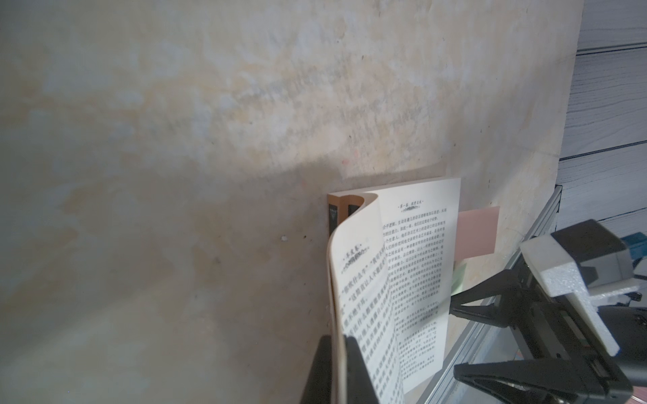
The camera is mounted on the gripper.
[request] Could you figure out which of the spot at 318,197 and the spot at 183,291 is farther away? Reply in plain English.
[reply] Comparing how far the spot at 318,197 and the spot at 183,291 are from the camera, the farther is the spot at 318,197.
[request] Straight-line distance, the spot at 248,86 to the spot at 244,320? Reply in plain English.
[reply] The spot at 244,320 lies at a distance from the spot at 248,86 of about 11.5 cm.
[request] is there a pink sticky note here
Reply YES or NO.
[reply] YES.
